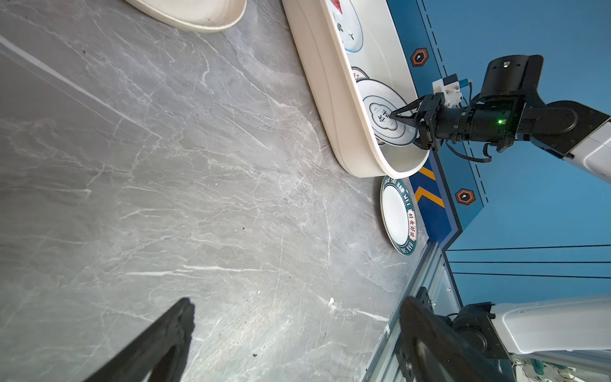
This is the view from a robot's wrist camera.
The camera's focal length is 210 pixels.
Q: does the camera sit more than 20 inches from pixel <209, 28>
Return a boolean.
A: false
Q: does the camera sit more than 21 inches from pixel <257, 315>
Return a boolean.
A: false
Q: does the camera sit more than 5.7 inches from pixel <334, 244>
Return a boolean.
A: true
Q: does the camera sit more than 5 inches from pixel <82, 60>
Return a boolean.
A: true
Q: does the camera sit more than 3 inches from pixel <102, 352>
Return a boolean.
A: true
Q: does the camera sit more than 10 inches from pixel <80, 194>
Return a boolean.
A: false
